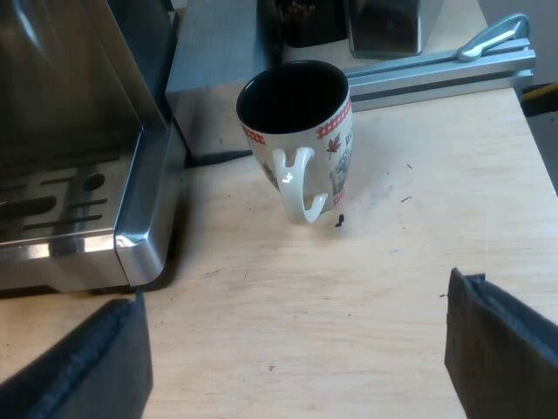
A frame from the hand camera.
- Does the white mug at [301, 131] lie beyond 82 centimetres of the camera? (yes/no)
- No
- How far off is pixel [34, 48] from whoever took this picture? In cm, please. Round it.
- 41 centimetres
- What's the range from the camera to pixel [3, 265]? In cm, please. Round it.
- 40 centimetres
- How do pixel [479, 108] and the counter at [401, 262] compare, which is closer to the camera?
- The counter at [401, 262]
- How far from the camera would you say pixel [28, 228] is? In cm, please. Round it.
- 42 centimetres
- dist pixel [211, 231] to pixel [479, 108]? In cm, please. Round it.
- 27 centimetres
